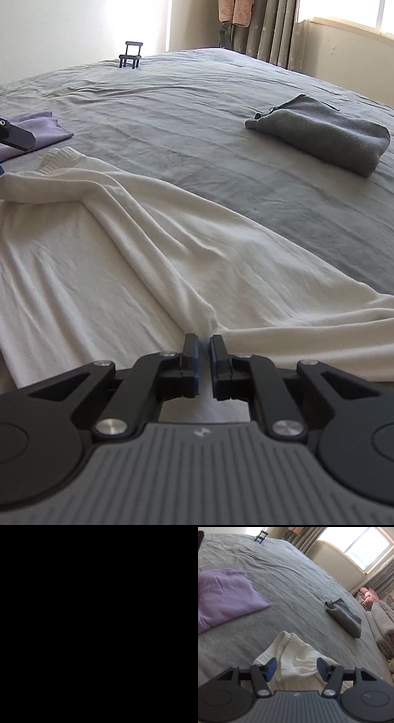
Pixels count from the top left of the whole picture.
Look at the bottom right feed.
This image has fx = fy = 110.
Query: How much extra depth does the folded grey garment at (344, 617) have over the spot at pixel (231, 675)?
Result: Approx. 39.9 cm
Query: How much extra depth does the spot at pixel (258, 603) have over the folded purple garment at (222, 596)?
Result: Approx. 5.4 cm
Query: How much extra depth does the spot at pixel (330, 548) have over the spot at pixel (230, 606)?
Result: Approx. 180.2 cm
